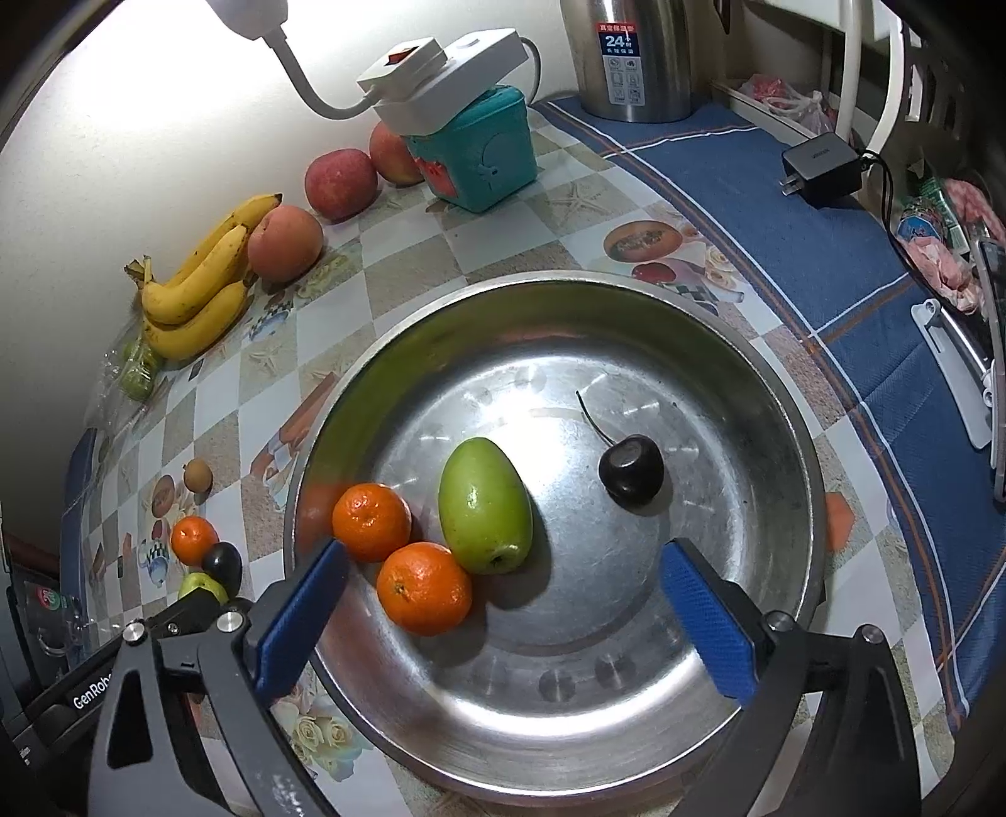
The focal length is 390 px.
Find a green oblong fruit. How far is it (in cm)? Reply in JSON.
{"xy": [483, 503], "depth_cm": 14.2}
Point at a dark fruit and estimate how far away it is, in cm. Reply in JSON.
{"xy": [221, 563], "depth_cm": 18.5}
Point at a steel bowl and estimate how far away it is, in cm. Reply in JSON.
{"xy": [571, 690], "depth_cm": 13.5}
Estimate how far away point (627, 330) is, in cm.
17.3
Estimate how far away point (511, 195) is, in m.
0.26
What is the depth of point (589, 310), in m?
0.18
